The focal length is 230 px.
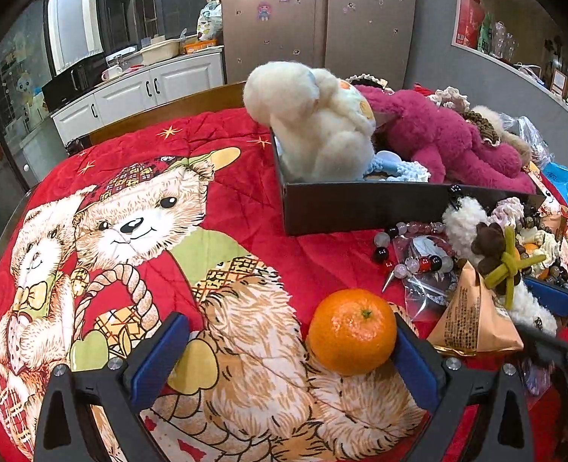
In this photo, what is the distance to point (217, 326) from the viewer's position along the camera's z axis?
0.343ft

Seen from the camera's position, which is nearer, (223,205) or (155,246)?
(155,246)

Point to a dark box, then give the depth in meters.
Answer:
(364,207), 0.128 meters

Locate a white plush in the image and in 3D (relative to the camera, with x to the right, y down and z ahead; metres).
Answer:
(319, 135), at (0.018, -0.049, 0.110)

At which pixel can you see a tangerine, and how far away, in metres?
(352, 331), 0.078 metres

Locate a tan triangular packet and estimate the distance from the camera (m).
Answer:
(474, 321), 0.073 m

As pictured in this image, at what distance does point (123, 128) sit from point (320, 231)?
44.6cm

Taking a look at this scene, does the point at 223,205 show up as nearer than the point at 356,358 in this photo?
No

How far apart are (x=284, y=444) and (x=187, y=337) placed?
0.069 m

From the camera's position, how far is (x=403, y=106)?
15.3 cm

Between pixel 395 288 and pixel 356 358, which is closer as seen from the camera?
pixel 356 358

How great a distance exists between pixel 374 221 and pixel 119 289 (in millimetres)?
166

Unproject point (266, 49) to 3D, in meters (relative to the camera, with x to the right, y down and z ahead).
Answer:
(-0.074, -0.790, 0.778)

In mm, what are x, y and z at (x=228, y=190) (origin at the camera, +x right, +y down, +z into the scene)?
(-42, -31, 171)

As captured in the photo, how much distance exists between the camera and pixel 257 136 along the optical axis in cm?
22.8

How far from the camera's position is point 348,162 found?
11.7 cm

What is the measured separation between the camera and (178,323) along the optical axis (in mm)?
93

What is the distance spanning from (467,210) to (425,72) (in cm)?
123.8

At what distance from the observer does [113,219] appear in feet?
0.499

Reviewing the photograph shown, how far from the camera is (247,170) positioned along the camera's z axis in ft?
0.615

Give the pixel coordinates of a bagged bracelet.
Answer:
[421, 260]

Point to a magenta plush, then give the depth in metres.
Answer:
(451, 143), 0.149 metres

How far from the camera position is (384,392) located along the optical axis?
0.082 m
